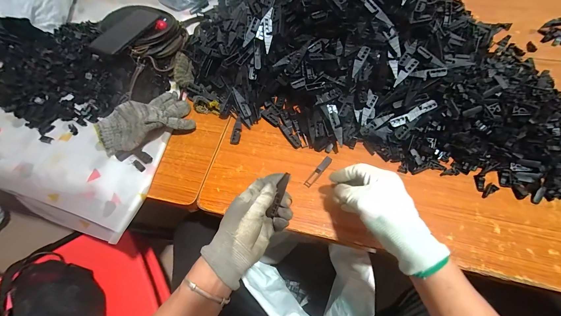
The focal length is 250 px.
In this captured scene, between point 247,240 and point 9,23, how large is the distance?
854mm

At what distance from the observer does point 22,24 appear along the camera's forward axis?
629 mm

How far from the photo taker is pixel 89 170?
477 mm

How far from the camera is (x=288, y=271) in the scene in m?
0.83

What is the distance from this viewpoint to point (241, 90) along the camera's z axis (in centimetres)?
52.5

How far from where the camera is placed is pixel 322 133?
0.47 meters

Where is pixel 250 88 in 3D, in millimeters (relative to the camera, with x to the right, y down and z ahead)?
(-62, -144, 520)

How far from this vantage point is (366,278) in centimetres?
49.3

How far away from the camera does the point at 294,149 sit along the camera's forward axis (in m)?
0.49

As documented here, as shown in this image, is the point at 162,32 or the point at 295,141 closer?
the point at 295,141

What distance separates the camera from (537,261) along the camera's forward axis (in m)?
0.37

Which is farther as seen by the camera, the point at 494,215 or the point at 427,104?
the point at 427,104

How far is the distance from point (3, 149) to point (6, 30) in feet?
1.30

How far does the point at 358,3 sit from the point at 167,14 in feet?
1.46

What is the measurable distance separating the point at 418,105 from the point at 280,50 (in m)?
0.28

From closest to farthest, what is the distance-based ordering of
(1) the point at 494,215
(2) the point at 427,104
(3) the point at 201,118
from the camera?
(1) the point at 494,215 → (2) the point at 427,104 → (3) the point at 201,118

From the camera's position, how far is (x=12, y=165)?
0.50 meters

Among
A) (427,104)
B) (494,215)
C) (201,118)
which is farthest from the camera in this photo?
(201,118)

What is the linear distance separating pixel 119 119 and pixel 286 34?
370 mm

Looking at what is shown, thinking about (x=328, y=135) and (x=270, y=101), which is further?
(x=270, y=101)

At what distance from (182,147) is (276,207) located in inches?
9.75

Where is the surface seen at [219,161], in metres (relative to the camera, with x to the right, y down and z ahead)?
(-0.118, 0.007, 0.482)

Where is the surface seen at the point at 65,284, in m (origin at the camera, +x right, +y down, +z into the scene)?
(-0.451, 0.265, 0.523)
